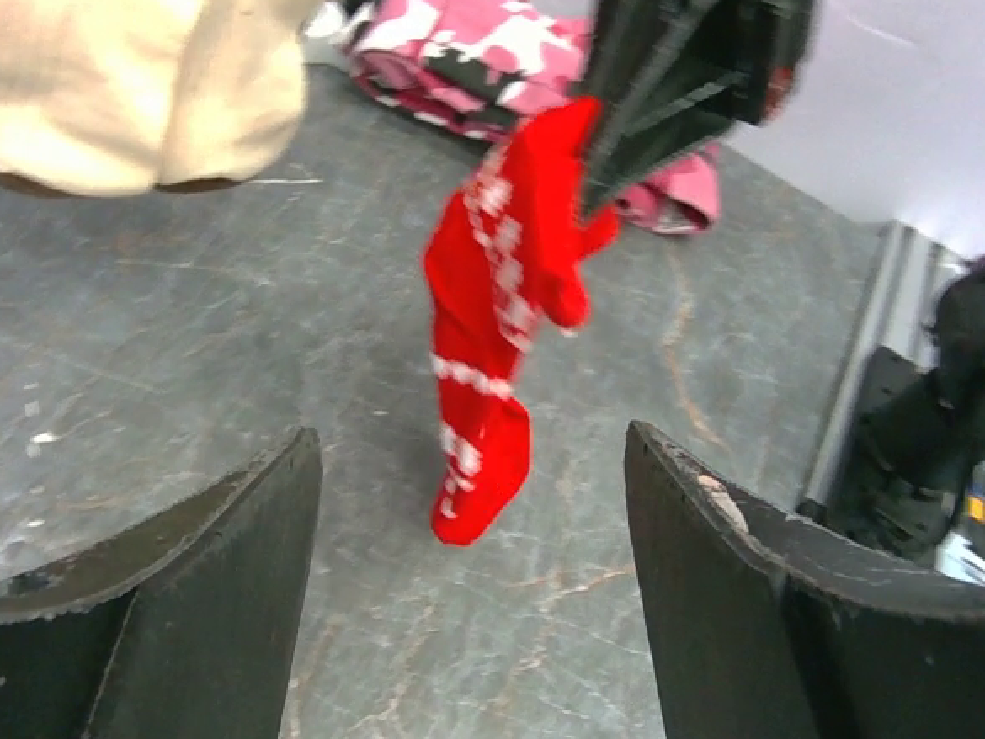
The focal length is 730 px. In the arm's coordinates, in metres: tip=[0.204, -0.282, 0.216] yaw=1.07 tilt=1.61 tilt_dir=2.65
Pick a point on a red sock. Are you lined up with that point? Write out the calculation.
Red sock: at (507, 251)
Spot straight below the gripper: (346, 719)
Error right in the image ≈ 0.018 m
Error up in the image ≈ 0.094 m
Image right, in the arm's axes = (cos(yaw), sin(yaw)) = (cos(1.07), sin(1.07)) = (0.480, 0.877)
Image up, in the arm's axes = (-sin(yaw), cos(yaw)) = (-0.877, 0.480)
Move = error right × image right + error up × image up = 0.018 × (0.480, 0.877) + 0.094 × (-0.877, 0.480) = (-0.074, 0.061) m
New position = tip + move = (0.204, -0.282) + (-0.074, 0.061) = (0.130, -0.221) m
Distance to move = √((-0.074)² + 0.061²) = 0.096 m
Lined up (within 0.02 m)? 0.096 ≥ 0.02, so no
